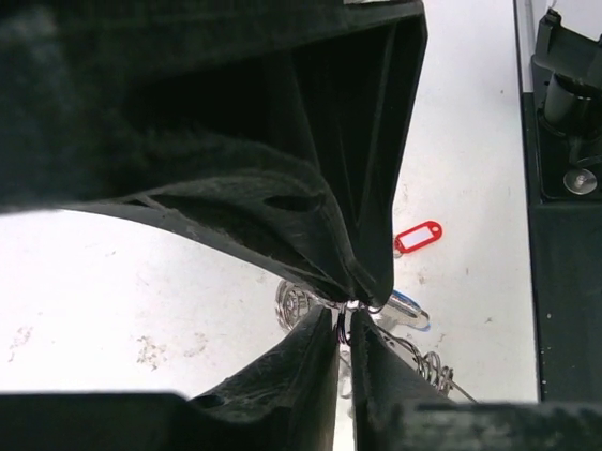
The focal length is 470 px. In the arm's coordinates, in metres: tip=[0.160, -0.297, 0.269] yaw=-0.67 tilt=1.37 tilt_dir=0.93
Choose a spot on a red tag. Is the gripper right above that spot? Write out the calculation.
Red tag: at (424, 235)
Spot straight below the gripper: (341, 315)
Gap right in the picture ≈ 0.035 m
Gap up in the picture ≈ 0.180 m
Picture right, in the arm's axes = (cos(yaw), sin(yaw)) = (cos(-0.67), sin(-0.67)) = (0.784, -0.621)
Picture up, in the arm's axes = (-sin(yaw), cos(yaw)) = (0.621, 0.784)
Move = gap right × picture right + gap up × picture up = 0.035 × (0.784, -0.621) + 0.180 × (0.621, 0.784) = (0.139, 0.119) m
Goal = tip + move = (0.160, -0.297) + (0.139, 0.119) = (0.299, -0.178) m
Distance to move = √(0.139² + 0.119²) = 0.183 m
Lined up (within 0.02 m)? 0.183 ≥ 0.02, so no
